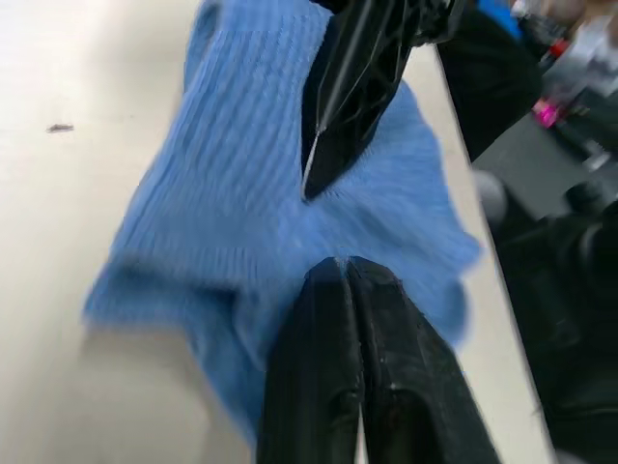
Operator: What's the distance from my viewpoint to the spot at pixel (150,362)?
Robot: Maybe 8.7 centimeters.
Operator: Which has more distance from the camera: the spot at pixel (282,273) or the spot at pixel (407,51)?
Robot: That's the spot at pixel (407,51).
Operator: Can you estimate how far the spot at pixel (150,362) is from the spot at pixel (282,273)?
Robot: About 3.7 centimeters.
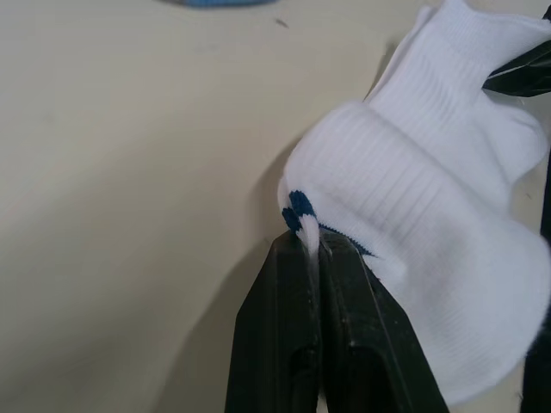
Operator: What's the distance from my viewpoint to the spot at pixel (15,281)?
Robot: Maybe 7.5 centimeters.
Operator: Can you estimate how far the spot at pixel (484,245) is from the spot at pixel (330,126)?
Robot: About 5.6 centimeters.
